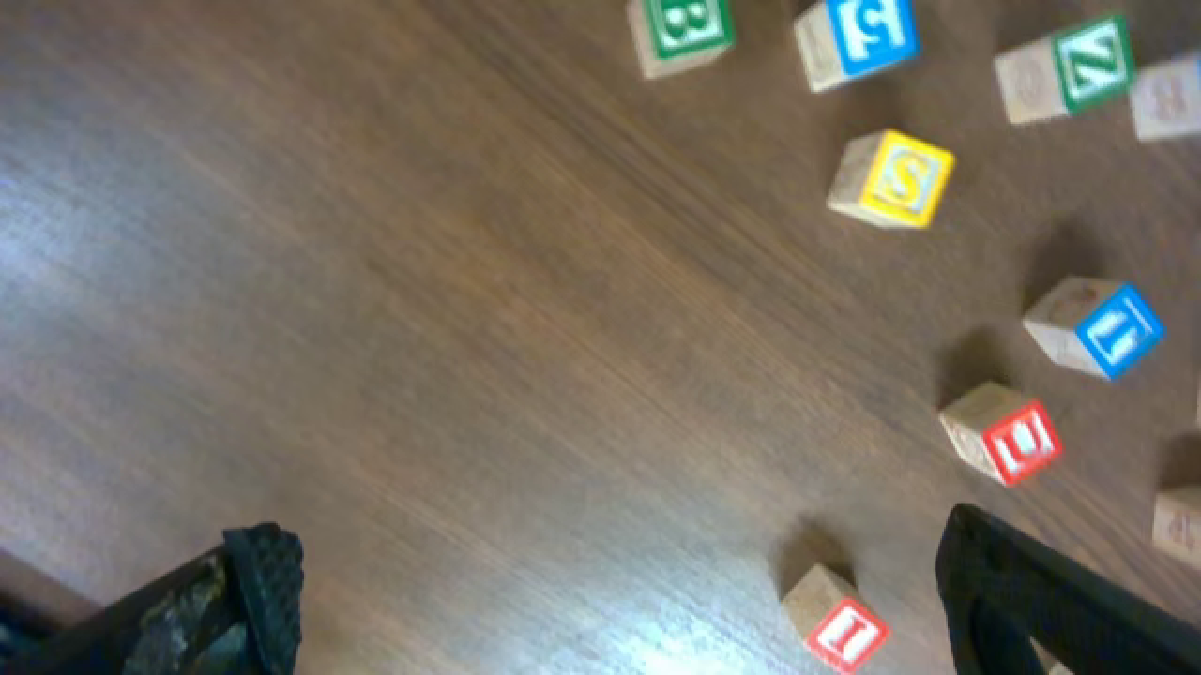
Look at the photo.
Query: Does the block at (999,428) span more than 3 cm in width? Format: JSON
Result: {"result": true}
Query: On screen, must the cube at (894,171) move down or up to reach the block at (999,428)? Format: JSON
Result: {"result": "down"}
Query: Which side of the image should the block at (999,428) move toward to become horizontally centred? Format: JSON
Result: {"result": "left"}
